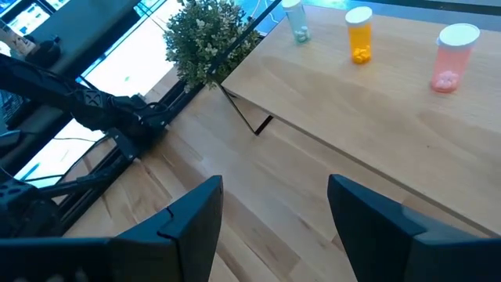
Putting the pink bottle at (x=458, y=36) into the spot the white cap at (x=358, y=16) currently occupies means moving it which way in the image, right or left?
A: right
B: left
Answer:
B: left
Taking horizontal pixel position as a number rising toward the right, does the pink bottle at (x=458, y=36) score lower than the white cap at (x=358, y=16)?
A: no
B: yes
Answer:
A: no
